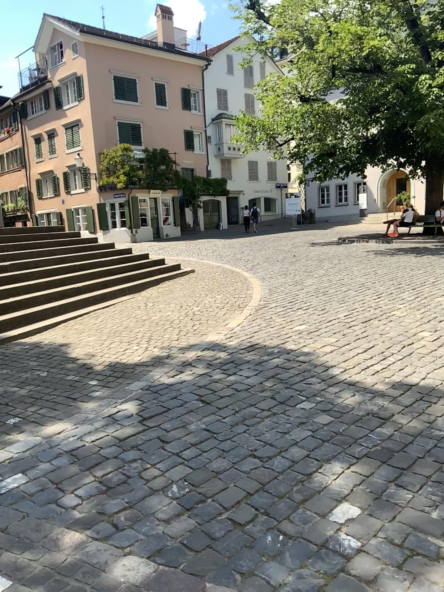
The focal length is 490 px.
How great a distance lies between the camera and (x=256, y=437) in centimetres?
323

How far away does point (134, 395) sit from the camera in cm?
410

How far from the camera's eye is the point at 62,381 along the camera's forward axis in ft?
14.9

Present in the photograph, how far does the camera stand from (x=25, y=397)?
4.21 meters

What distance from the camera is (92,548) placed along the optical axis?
7.34 feet

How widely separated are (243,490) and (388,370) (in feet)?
6.97

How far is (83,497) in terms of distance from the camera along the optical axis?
2646 mm

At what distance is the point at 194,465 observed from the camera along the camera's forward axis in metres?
2.93

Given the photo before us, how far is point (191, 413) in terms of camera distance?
12.0 feet

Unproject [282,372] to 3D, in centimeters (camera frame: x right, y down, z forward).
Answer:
(53, 70, 440)

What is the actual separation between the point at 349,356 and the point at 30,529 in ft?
10.4

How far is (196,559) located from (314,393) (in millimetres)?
1979

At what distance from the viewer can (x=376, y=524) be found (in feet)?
7.56

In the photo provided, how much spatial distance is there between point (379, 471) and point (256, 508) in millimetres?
756

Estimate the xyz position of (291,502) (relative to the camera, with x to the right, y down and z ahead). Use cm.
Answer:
(35, 106, 251)

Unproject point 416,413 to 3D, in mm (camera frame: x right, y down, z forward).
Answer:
(1337, 828, 3418)

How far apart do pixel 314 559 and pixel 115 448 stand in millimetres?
1531
